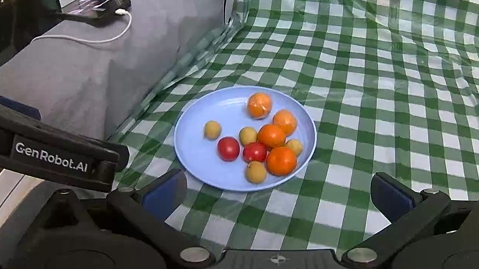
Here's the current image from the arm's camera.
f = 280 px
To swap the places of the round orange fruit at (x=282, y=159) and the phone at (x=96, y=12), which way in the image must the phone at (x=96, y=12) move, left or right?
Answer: right
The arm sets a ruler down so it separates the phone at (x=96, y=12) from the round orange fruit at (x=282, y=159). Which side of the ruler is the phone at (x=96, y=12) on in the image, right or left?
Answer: left
